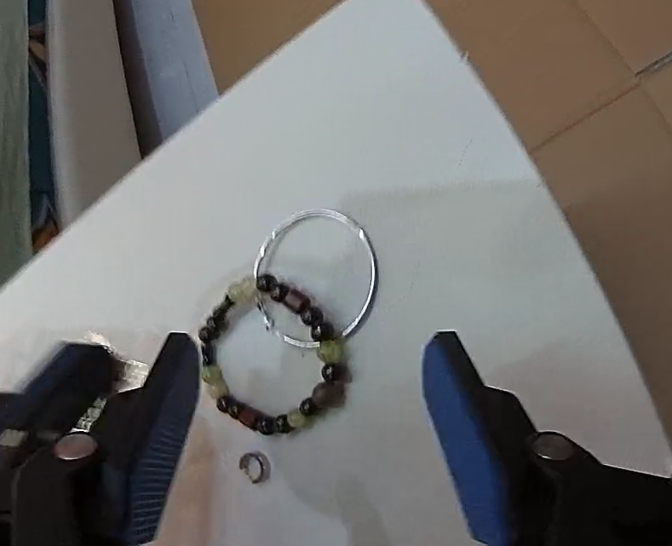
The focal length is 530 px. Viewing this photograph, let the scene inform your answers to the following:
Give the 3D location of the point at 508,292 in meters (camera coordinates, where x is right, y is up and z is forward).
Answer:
(0.054, -0.007, 0.159)

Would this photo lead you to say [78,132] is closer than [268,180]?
No

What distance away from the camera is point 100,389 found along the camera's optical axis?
16.0 centimetres

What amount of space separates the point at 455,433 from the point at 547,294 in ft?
0.253

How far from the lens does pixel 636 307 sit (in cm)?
50.8

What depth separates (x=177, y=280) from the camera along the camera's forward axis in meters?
0.230

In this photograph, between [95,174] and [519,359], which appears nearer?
[519,359]

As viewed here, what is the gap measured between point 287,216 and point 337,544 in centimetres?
12.8

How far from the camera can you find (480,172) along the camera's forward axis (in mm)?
168

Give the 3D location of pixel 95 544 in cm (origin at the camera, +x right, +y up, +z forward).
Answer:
(-3.4, -4.1, 6.3)

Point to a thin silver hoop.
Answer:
[318,278]

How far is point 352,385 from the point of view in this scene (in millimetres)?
182

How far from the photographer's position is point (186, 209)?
0.233 m

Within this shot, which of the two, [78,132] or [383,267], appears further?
[78,132]

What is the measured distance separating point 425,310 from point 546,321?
41 mm

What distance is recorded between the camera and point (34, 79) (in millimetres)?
642

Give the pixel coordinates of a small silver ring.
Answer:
(253, 467)

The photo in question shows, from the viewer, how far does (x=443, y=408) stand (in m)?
0.100

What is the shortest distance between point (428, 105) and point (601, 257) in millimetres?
442
